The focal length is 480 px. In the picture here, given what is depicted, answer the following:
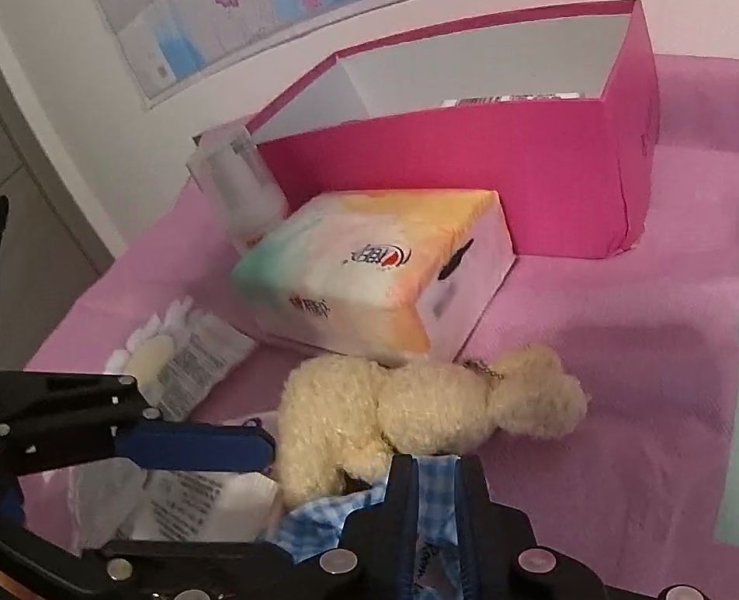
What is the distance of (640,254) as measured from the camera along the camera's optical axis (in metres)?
0.22

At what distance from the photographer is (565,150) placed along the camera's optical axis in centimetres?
19.1

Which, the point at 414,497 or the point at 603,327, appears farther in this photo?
the point at 603,327

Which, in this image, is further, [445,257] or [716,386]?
[445,257]

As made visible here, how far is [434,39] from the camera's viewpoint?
35.7cm

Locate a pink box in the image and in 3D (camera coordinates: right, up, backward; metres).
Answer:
(512, 164), at (0.066, 0.065, -0.213)

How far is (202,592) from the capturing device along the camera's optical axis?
67 millimetres

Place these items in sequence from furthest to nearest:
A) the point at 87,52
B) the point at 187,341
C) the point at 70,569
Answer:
1. the point at 87,52
2. the point at 187,341
3. the point at 70,569

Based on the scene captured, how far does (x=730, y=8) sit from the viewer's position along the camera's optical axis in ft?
0.74

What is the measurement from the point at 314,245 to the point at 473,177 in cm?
8.6

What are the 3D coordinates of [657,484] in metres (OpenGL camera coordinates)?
(0.098, -0.063, -0.134)

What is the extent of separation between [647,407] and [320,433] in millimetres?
124

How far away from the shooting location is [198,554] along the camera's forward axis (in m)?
0.11

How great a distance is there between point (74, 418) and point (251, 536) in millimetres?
79

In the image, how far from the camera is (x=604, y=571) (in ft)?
0.40

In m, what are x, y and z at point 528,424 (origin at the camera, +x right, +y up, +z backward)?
(0.054, -0.042, -0.152)

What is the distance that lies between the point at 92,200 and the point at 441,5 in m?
1.37

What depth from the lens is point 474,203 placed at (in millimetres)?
218
